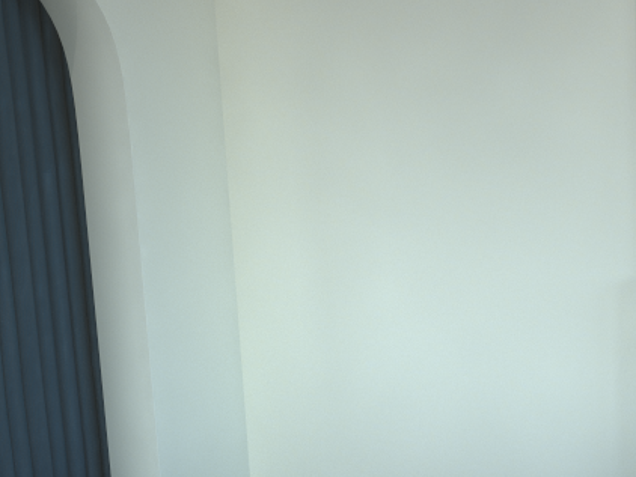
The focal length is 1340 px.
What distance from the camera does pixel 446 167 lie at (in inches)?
168

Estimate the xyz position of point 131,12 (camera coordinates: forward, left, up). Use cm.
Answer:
(427, 56, 68)

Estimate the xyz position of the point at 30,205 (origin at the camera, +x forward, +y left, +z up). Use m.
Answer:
(4.31, 0.88, 0.09)

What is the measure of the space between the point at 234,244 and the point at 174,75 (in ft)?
2.04

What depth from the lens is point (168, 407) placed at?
173 inches

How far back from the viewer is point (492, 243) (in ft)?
13.8

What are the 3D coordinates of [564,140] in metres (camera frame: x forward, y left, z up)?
(4.06, -0.75, 0.30)

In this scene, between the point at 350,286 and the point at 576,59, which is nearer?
the point at 576,59

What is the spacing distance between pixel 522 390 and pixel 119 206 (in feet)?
4.55

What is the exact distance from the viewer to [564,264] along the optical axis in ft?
13.4

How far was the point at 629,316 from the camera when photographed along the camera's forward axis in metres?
4.00

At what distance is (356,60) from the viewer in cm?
439

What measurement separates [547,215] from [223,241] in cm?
117

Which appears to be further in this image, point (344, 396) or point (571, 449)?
point (344, 396)

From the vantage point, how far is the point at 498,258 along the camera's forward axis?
421 centimetres

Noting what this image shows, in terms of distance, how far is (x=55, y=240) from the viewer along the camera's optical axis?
439 cm

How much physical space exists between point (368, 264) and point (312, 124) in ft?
1.63

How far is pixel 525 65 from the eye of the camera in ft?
13.4

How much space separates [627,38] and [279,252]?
4.60 ft

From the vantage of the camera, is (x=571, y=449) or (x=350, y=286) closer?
(x=571, y=449)

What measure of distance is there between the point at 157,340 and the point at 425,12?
4.39ft
